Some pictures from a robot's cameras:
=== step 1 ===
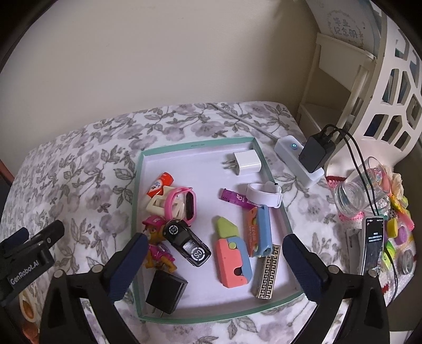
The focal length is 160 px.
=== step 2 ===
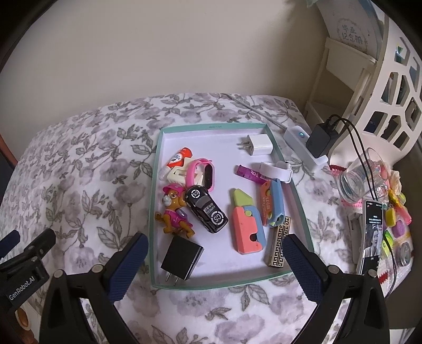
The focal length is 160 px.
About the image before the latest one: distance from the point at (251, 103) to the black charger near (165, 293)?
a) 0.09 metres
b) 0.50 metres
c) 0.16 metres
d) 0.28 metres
b
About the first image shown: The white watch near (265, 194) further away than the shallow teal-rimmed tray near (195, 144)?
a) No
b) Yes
a
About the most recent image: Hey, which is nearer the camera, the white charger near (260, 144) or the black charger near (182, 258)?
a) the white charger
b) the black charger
b
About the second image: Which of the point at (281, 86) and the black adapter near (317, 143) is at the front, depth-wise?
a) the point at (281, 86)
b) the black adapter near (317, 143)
b
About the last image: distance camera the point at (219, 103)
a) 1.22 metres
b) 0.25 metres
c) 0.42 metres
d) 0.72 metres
c
